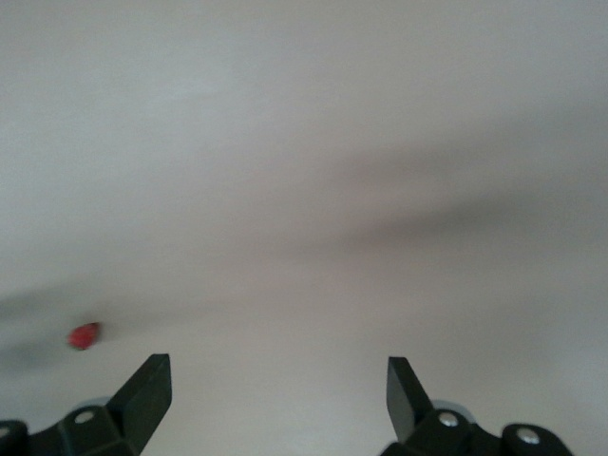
Find: distance between gripper tips and the small red strawberry. Use centimetres. Tell me briefly. 41.6 cm, roughly.
